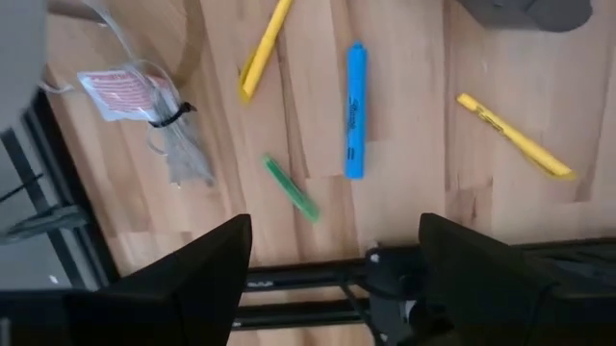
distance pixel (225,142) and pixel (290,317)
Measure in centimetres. approximately 21.6 cm
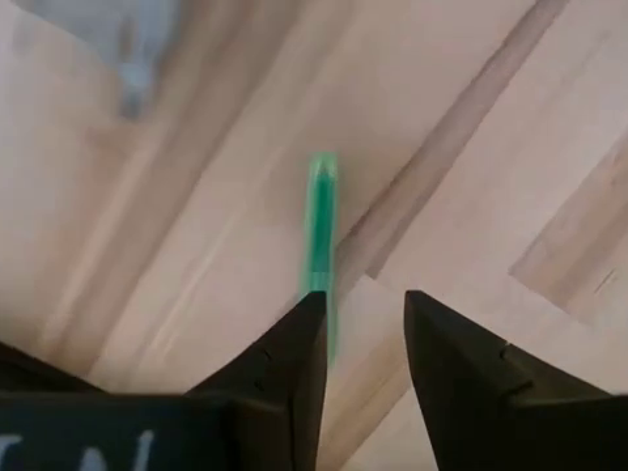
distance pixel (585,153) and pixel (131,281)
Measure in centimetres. approximately 17.4 cm
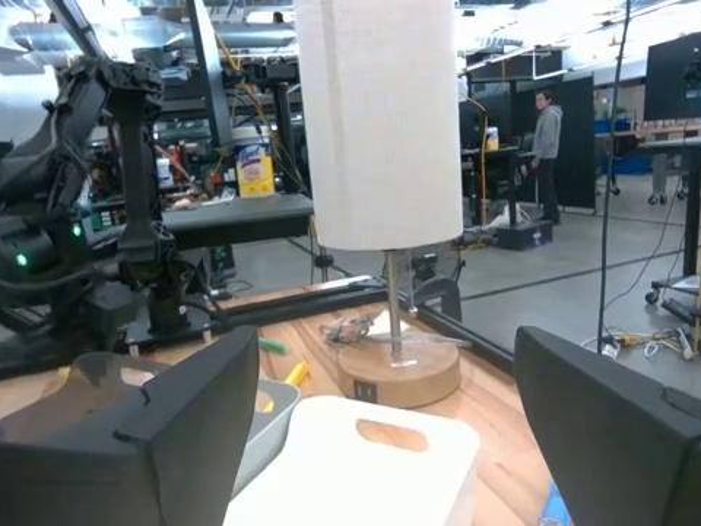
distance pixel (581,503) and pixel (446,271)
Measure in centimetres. approximately 318.9 cm
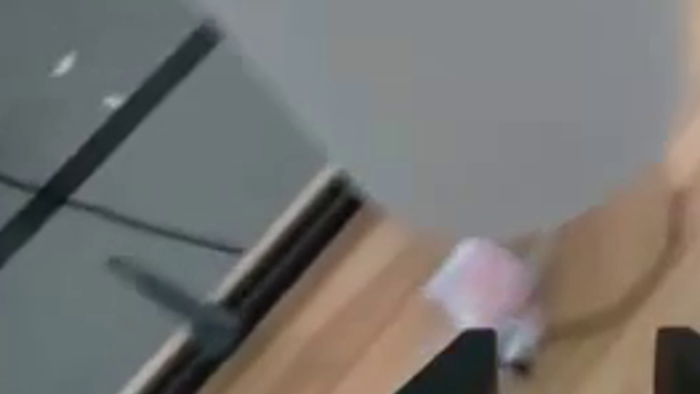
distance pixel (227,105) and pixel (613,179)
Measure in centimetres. approximately 146.7 cm
